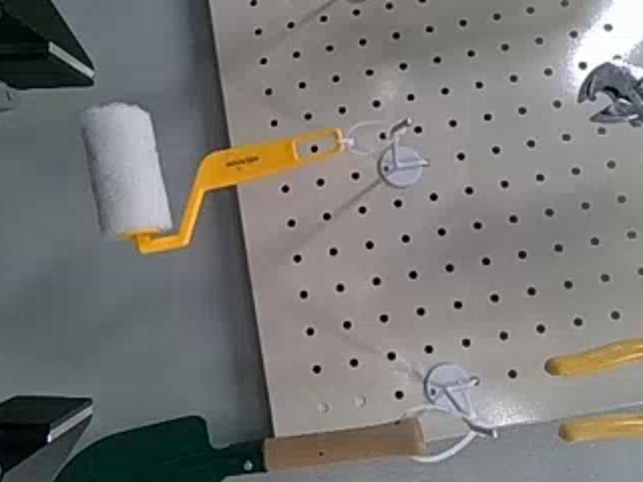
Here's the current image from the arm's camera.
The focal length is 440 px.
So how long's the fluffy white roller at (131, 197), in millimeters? 76 mm
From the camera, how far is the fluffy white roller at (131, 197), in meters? 0.25 m
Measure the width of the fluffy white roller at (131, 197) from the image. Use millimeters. 38 mm
